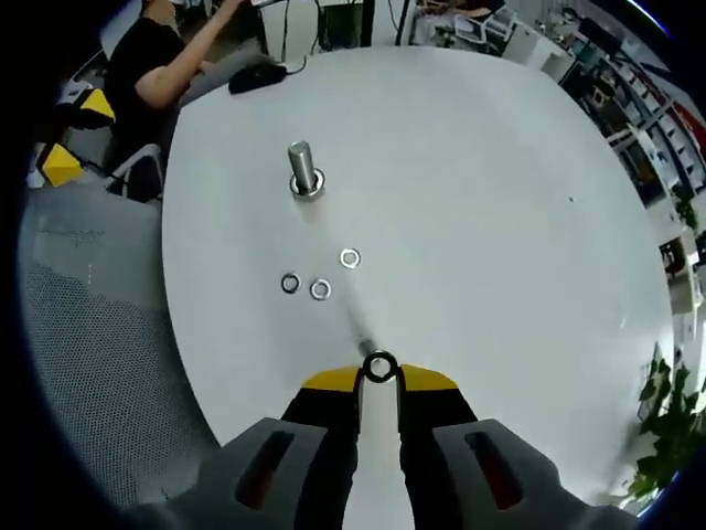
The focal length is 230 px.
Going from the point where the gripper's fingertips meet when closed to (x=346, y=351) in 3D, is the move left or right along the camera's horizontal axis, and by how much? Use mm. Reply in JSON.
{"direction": "left", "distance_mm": 33}

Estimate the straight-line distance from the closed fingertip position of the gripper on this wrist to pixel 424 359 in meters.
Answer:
0.085

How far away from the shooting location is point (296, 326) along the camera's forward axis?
0.644ft

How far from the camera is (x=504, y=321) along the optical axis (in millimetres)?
213

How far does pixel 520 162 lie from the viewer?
0.281 m

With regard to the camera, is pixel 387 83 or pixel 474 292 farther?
pixel 387 83

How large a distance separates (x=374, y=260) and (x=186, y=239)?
221 mm

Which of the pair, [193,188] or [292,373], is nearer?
[292,373]

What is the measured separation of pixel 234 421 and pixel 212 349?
0.255ft

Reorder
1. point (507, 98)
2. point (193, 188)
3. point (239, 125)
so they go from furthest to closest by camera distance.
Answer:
point (507, 98), point (239, 125), point (193, 188)

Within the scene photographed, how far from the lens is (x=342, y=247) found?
0.721ft

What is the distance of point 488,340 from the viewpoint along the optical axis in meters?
0.206

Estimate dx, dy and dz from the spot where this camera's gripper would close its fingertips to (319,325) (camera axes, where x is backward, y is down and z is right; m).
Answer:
(-0.071, 0.000, -0.058)

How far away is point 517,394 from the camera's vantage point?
0.191 m

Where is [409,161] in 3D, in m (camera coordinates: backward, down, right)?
(-0.256, -0.120, 0.045)

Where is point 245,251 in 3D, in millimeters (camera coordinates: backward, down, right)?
(-211, -12, -128)

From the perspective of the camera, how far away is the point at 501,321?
0.212 m

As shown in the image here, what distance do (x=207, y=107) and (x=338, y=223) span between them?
0.365m

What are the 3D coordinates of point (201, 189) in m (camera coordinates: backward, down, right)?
(-0.226, -0.094, -0.217)

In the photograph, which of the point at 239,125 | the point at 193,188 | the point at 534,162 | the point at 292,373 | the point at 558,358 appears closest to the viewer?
the point at 292,373

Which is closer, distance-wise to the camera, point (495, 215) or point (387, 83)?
point (495, 215)

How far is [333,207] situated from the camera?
0.231 m

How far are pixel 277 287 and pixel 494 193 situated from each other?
27.2cm

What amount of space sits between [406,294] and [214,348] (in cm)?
19.9

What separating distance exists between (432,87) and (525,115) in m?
0.214

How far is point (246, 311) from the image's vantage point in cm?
19.5

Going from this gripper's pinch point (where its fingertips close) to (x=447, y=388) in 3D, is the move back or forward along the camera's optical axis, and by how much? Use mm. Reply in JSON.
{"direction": "back", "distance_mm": 45}
